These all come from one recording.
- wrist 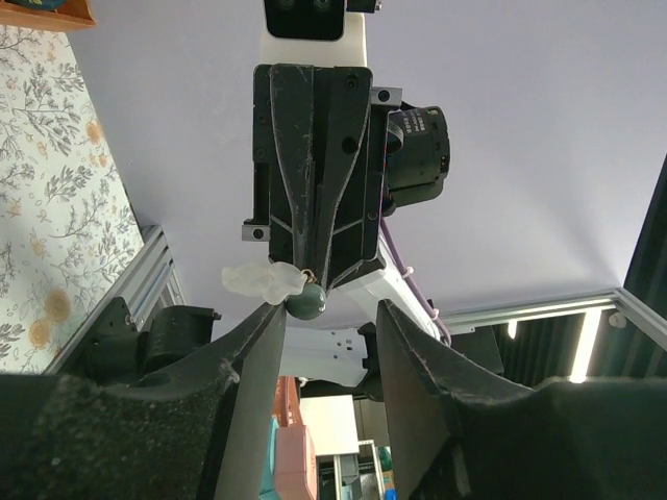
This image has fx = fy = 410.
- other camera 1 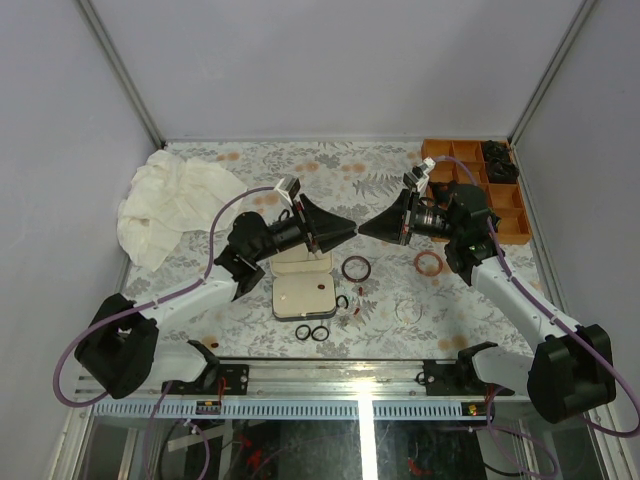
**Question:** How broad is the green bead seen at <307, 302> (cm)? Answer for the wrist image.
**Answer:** approx. 1.4 cm

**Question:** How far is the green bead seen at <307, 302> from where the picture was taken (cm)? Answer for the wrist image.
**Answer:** approx. 14.6 cm

